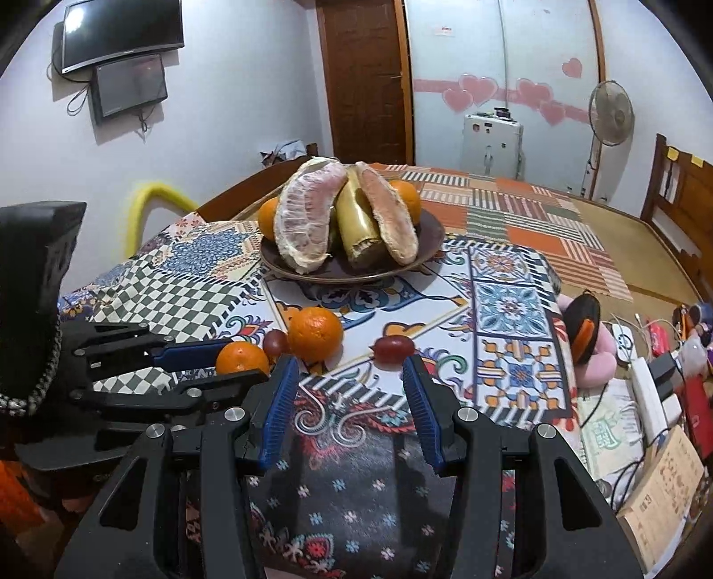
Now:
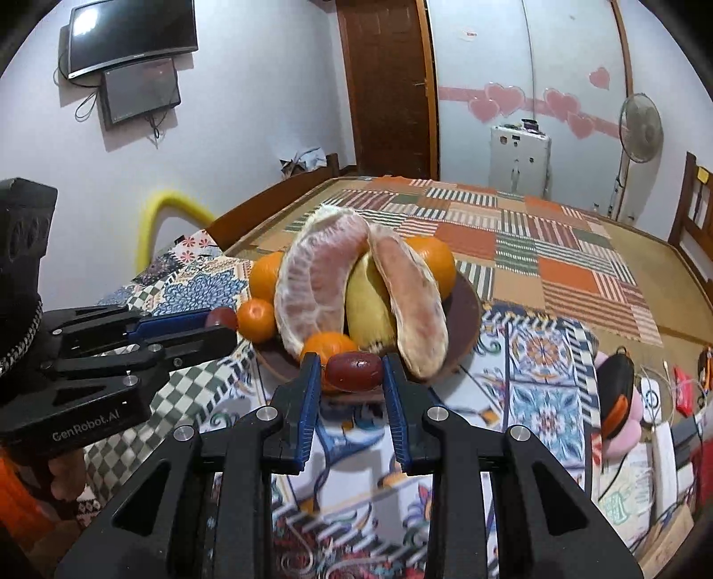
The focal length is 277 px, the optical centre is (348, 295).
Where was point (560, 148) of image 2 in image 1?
[532, 134]
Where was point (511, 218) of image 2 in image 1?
[482, 195]
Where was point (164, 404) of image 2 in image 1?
[180, 322]
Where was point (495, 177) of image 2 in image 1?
[468, 163]
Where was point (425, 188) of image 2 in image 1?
[400, 172]
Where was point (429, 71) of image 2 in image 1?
[405, 64]
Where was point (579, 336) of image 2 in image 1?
[533, 256]
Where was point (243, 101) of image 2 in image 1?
[225, 96]
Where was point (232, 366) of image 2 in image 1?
[243, 286]
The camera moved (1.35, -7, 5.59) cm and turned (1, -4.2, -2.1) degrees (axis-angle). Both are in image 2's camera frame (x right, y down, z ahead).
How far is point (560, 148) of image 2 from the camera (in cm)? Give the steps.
Same point in image 1: (532, 134)
Lens distortion: too large to triangulate
Depth by eye ≈ 125.6 cm
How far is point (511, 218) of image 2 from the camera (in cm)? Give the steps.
Same point in image 1: (482, 195)
Lens distortion: too large to triangulate
Depth by eye ≈ 80.9 cm
